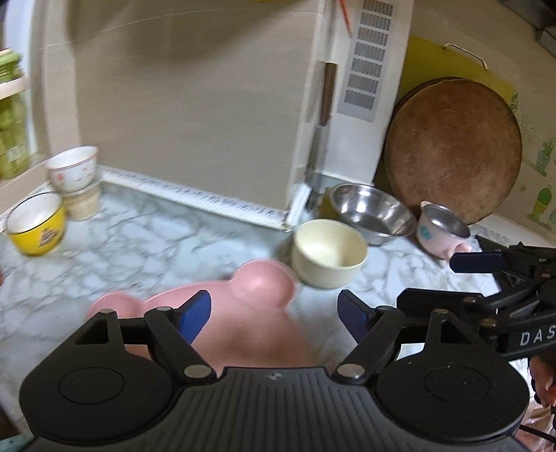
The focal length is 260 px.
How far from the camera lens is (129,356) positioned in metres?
0.059

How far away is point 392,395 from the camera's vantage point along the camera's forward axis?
0.155ft

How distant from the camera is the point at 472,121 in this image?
41.3 cm

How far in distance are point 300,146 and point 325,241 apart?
17.0 cm

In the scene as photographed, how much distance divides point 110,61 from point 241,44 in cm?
26.3

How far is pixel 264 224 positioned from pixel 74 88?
51.0 centimetres

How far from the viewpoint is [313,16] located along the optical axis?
23.2 centimetres

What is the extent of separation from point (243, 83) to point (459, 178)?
0.515 meters

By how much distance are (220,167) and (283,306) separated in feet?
0.751

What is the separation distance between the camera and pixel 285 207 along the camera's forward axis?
402 mm

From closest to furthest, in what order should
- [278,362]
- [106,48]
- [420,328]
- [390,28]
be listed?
[420,328]
[278,362]
[106,48]
[390,28]

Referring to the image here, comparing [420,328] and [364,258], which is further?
[364,258]

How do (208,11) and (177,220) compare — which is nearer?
(208,11)

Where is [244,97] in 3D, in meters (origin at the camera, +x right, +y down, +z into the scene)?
(-0.044, -0.171, 0.317)

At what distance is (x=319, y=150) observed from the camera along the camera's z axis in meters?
0.498

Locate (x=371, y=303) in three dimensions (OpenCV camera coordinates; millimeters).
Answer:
(148, 122, 381)

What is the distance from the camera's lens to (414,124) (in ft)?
1.520

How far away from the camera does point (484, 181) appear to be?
18.88 inches

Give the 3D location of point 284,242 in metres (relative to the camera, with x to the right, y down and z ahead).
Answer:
(0.010, 0.026, 0.422)

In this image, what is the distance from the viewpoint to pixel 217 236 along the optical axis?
1.489 feet

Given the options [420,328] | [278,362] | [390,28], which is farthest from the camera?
[390,28]

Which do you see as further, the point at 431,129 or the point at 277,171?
the point at 431,129

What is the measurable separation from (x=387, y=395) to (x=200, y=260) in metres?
0.390
